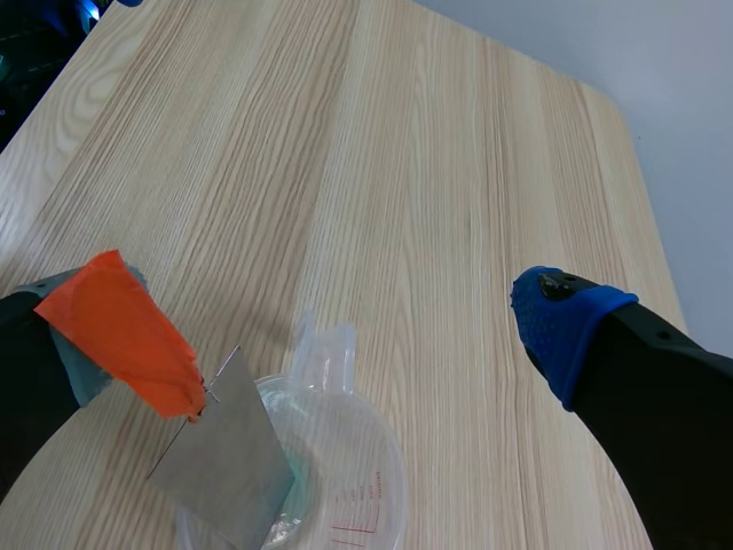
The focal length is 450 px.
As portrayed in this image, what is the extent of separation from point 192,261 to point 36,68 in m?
0.927

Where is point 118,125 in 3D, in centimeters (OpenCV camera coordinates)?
(-18.6, -10.7, 32.4)

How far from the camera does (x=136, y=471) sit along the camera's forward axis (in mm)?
233

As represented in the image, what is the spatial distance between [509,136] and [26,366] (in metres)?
0.493

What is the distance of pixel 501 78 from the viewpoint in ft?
1.776

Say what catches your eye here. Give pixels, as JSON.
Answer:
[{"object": "clear beaker", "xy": [345, 482]}, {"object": "grey metal sheet", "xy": [230, 464]}]

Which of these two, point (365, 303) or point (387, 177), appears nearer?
point (365, 303)

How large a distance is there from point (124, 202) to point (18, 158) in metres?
0.068

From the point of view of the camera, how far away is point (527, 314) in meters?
0.107

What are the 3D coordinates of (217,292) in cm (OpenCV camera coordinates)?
(-10.3, 1.3, 29.5)

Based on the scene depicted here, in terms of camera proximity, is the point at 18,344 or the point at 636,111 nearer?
the point at 18,344

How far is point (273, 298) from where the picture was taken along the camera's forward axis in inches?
12.07

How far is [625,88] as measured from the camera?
2.003 ft

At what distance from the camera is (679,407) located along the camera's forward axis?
68mm

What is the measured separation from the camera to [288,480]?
0.242 meters

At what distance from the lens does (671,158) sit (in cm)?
61.8

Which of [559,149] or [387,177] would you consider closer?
[387,177]

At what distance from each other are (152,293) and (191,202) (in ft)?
0.245
